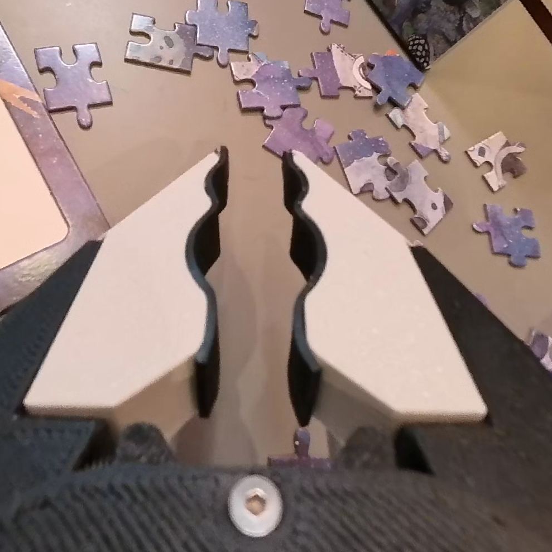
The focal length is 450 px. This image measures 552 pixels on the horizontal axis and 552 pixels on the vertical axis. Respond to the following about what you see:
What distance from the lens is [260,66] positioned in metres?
0.213

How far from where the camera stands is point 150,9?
0.656 ft

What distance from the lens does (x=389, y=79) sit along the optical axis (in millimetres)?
236

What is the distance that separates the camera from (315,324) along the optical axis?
0.079 m

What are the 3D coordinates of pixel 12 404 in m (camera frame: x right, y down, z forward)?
(-0.038, 0.017, 0.067)

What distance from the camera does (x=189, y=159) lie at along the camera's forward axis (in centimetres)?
19.6

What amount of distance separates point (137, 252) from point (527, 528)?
73mm

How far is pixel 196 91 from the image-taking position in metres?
0.202

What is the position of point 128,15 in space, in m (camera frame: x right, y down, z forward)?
(-0.073, -0.128, 0.196)

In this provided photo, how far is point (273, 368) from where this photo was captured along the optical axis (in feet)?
0.637

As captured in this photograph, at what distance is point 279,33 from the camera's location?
222 mm

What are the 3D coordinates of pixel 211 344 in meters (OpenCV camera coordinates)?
(-0.011, 0.010, 0.076)

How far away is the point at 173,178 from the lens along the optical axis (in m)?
0.192
